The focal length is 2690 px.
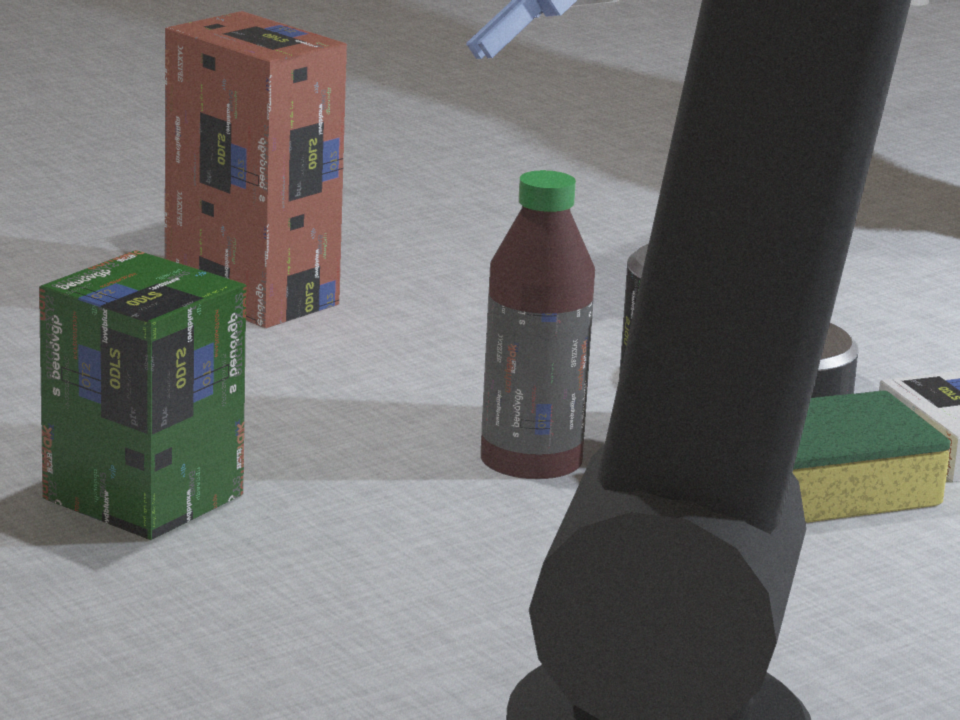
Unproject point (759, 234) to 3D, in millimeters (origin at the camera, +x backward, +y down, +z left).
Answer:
(-1041, -49, -108)

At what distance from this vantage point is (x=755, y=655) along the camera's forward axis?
1088 mm

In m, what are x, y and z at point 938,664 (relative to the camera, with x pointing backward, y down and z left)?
(-1.293, 0.146, -0.220)

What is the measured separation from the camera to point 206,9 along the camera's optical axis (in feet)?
7.667

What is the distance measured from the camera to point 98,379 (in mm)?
1365

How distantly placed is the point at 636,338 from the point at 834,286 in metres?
0.082

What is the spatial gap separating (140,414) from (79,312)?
2.38 inches

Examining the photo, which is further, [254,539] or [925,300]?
[925,300]

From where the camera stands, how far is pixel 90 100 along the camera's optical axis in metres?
2.075

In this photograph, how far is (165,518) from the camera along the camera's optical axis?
4.532 feet

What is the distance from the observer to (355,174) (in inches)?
76.32

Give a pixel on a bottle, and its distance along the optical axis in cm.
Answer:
[538, 336], 143.6 cm

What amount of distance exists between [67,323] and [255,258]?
289 mm

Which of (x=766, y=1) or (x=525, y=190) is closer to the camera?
(x=766, y=1)

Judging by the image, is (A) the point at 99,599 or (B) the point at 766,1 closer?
(B) the point at 766,1

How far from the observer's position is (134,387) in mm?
1351

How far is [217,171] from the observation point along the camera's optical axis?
164.7cm

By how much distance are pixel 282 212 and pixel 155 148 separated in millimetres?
364
